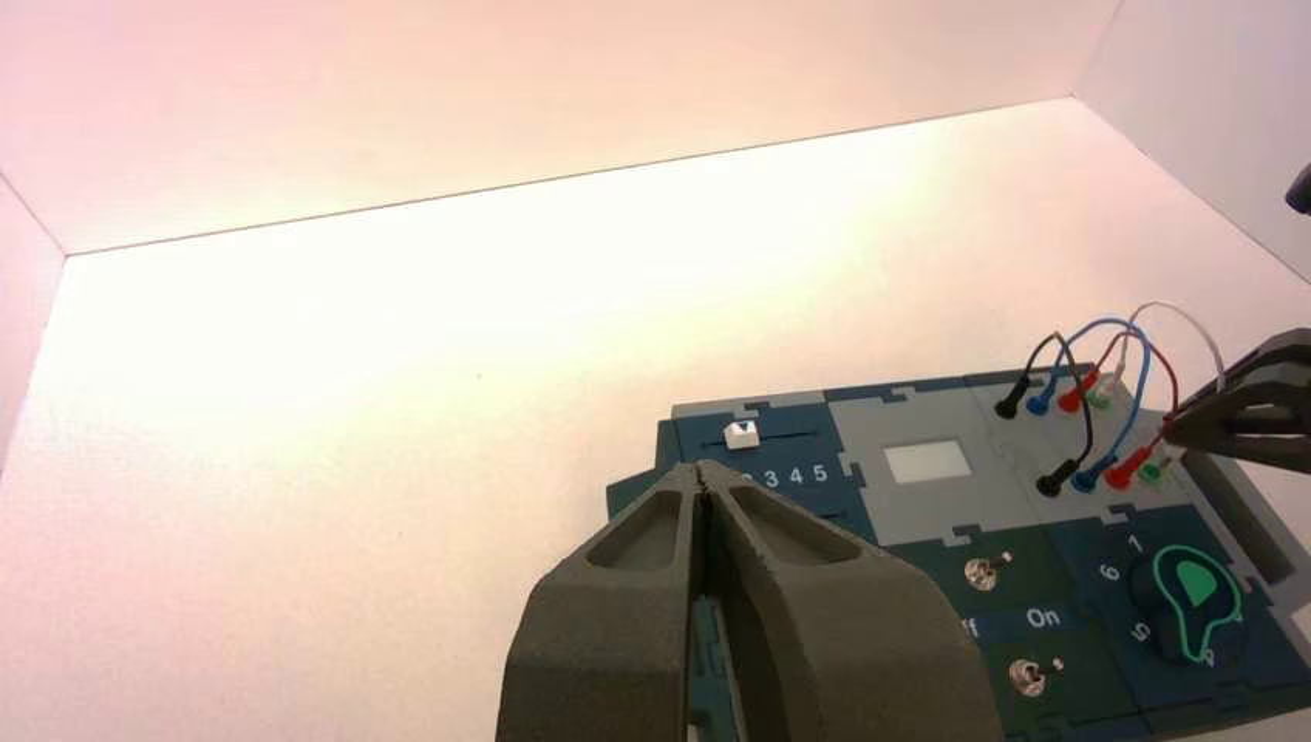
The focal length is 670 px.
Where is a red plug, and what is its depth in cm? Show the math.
Location: (1121, 472)
Edge pixels: (1110, 485), (1149, 446)
Span in pixels = sqrt((1149 - 1110)^2 + (485 - 446)^2) = 55 px
Physical span: about 3.1 cm
Depth = focal length * physical span / span in pixels = 670 * 3.1 / 55 = 37.8 cm
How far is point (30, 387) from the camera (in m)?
0.519
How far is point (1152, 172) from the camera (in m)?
0.743
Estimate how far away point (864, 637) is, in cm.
7.1
